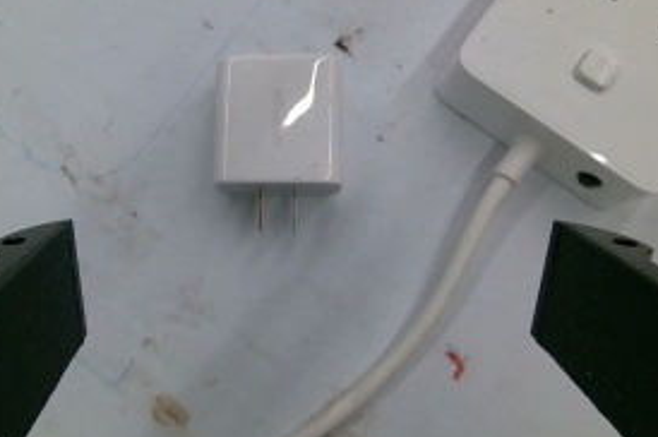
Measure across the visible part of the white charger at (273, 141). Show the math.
Physical size: about 4.4 cm
Endpoints: (217, 141), (339, 141)
Apparent size = 339 - 217 = 122 px
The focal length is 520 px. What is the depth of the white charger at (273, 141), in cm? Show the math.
Depth = focal length * physical size / apparent size = 520 * 4.4 / 122 = 18.8 cm
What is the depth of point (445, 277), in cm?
19.5
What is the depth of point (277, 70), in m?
0.191
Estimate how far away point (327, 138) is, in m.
0.186
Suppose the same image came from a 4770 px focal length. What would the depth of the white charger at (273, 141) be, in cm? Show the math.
Depth = focal length * physical size / apparent size = 4770 * 4.4 / 122 = 172.0 cm
